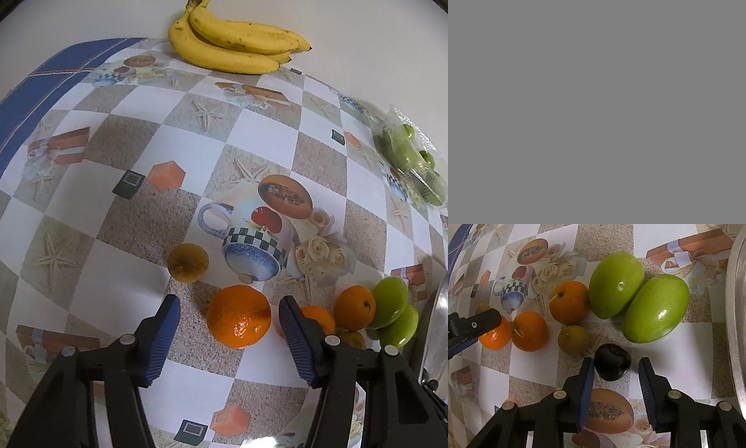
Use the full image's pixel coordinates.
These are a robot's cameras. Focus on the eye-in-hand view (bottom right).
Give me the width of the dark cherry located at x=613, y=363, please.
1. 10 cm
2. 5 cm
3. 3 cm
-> 3.
